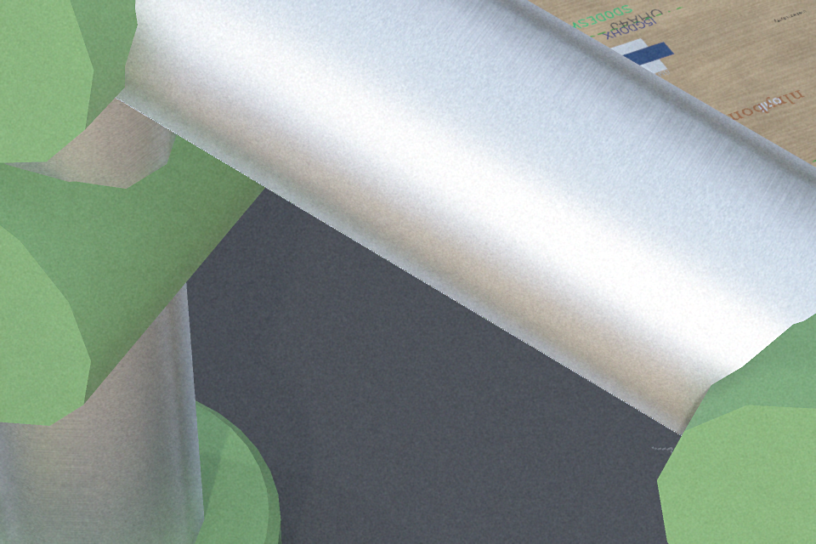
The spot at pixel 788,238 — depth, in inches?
Maybe 20.9 inches.
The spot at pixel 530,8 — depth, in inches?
Maybe 22.1 inches.
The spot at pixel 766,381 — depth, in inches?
Maybe 20.3 inches.
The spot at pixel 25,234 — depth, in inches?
Maybe 23.8 inches.
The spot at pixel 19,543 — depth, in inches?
Maybe 29.5 inches.
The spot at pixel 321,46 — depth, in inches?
Maybe 21.3 inches.
